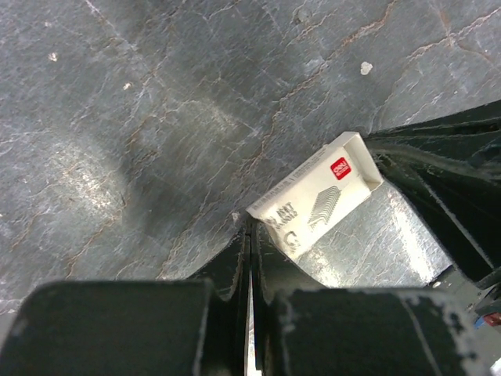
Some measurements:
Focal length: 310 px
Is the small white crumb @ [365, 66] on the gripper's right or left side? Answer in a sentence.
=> Horizontally, the small white crumb @ [365, 66] is offset from the gripper to the right.
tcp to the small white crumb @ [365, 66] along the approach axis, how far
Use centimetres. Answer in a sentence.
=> Ignoring sideways offset, the small white crumb @ [365, 66] is ahead of the fingertips along the approach axis by 6.4 cm.
